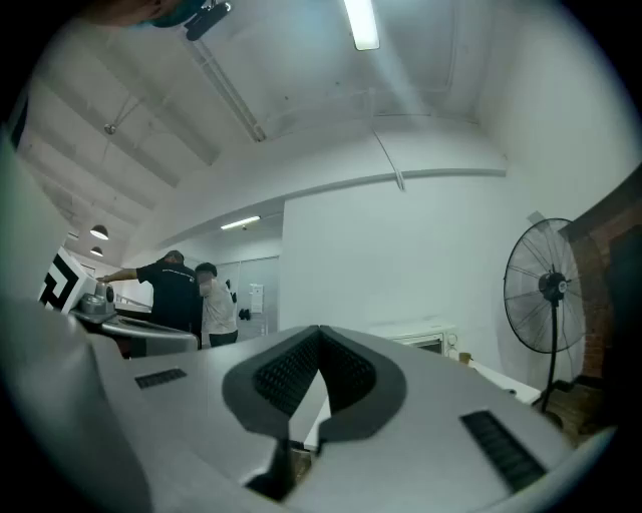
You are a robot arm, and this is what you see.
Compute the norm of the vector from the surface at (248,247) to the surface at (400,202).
369.2 centimetres
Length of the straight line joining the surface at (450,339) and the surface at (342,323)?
60.8 centimetres
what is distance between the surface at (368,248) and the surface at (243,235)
383.4 centimetres
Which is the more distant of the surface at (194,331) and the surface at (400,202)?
the surface at (194,331)
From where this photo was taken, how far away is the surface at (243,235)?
389.2 centimetres
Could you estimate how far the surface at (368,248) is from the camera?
100.9 centimetres
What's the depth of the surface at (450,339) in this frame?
46.7 centimetres
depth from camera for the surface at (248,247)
373.0 centimetres
